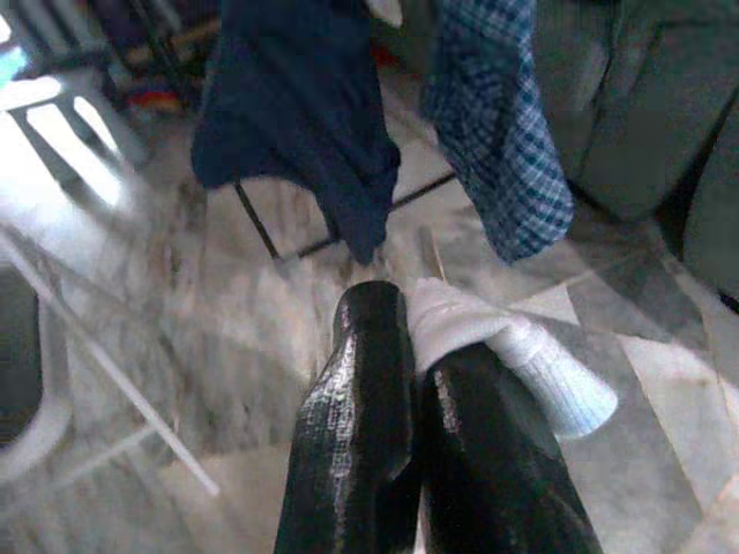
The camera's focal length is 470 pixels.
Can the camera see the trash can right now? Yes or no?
no
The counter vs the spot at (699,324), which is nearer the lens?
not in this picture
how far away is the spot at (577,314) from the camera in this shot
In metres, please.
0.869
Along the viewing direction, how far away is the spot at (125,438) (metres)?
0.884
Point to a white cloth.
(509,352)
